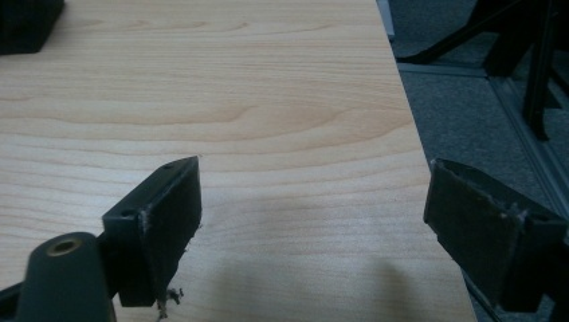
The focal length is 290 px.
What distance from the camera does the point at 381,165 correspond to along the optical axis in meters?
0.144

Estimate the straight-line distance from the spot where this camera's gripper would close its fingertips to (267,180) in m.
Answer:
0.031

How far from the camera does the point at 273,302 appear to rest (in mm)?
106

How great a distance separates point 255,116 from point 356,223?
81 millimetres

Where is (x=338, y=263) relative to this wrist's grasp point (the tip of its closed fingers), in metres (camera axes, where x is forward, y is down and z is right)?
(0.002, 0.034, 0.013)

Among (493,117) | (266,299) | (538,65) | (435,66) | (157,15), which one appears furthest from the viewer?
(435,66)

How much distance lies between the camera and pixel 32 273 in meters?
0.052

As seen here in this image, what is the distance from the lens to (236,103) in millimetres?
172

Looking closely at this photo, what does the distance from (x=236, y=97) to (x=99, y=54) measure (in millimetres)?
112

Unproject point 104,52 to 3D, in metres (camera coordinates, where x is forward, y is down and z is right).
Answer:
(0.206, -0.077, -0.128)

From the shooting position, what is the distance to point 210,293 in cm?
10.8

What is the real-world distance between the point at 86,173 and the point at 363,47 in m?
0.189

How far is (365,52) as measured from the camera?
0.205 m

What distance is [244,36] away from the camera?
21.8 cm

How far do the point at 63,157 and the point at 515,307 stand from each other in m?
0.187

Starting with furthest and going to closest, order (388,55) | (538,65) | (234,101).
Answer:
(538,65) → (388,55) → (234,101)

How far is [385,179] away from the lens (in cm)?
13.9

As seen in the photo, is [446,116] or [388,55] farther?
[446,116]

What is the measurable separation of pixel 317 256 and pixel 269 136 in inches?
2.70

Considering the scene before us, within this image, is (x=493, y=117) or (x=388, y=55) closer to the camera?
(x=388, y=55)

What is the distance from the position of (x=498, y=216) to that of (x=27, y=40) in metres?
0.293

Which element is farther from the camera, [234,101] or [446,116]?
[446,116]

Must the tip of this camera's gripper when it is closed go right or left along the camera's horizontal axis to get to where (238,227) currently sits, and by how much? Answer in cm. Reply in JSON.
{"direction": "left", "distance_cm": 2.8}

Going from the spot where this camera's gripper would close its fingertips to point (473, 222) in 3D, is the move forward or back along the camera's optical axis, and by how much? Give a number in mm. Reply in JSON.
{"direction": "back", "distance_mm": 39}

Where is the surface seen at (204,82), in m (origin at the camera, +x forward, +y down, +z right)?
(0.184, -0.049, -0.050)

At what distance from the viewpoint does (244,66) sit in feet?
0.640

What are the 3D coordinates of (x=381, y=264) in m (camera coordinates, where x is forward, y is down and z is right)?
(0.114, 0.041, 0.038)
